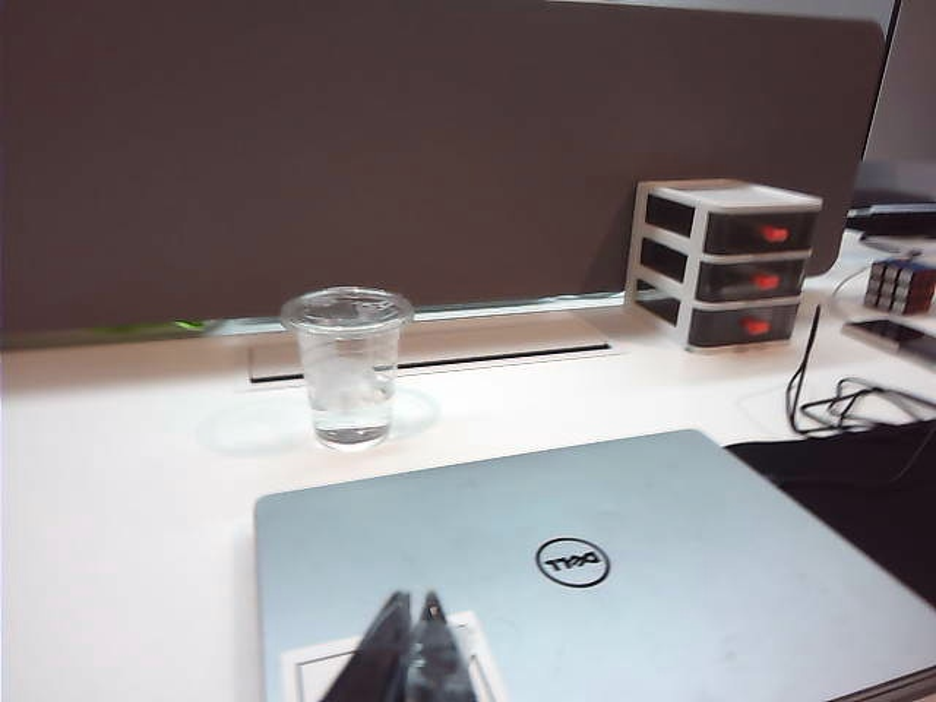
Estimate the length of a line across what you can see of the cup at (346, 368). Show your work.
Physical size ≈ 12.4 cm
Endpoints: (346, 287), (346, 449)
Size in pixels = 449 - 287 = 162 px
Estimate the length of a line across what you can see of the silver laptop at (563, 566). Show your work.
Physical size ≈ 33.4 cm
Endpoints: (258, 566), (876, 566)
Size in pixels = 876 - 258 = 618 px
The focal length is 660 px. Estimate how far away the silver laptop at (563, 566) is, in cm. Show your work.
Distance = focal length · physical size / size in pixels = 660 · 33.4 / 618 = 35.7 cm
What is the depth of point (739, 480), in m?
0.442
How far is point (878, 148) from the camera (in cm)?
122.7
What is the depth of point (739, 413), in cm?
58.2
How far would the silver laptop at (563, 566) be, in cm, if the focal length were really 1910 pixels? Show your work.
Distance = focal length · physical size / size in pixels = 1910 · 33.4 / 618 = 103.2 cm
